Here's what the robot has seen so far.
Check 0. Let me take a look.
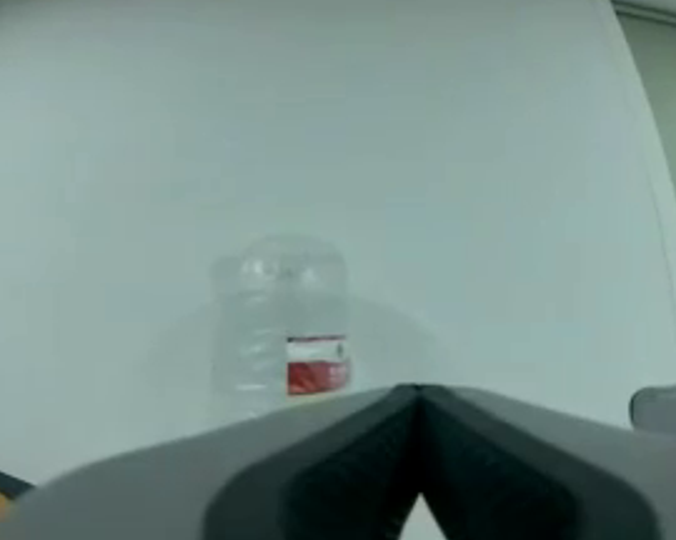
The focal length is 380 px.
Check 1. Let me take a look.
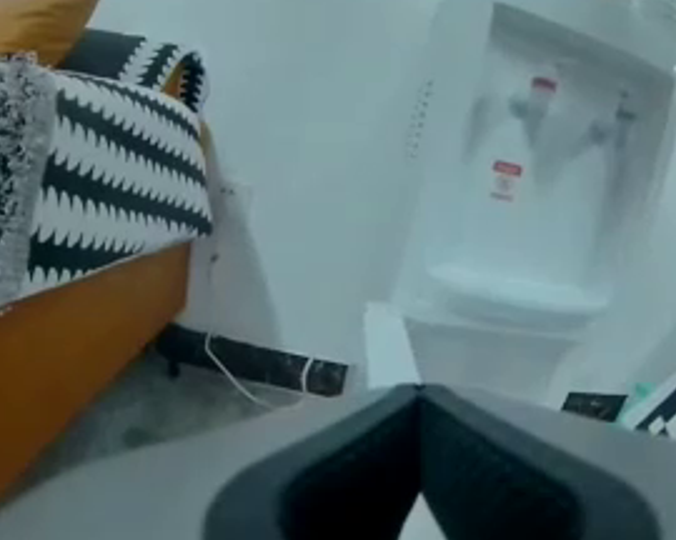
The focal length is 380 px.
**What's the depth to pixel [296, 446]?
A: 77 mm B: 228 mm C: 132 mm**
A

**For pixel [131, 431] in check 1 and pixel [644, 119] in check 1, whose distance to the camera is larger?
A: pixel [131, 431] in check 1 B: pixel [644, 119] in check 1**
A

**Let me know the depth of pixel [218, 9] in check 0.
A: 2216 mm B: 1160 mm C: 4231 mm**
B

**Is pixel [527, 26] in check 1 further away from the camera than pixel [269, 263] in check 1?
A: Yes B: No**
B

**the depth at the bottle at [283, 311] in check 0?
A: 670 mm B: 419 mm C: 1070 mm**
A

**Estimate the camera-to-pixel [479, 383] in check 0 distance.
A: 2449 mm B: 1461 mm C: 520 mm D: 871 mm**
D

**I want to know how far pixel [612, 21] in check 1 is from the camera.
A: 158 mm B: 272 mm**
B

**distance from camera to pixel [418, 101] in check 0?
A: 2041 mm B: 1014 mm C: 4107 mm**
B

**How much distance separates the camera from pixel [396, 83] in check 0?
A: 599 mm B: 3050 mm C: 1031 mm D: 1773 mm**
C

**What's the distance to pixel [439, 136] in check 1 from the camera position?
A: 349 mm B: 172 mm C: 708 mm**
A

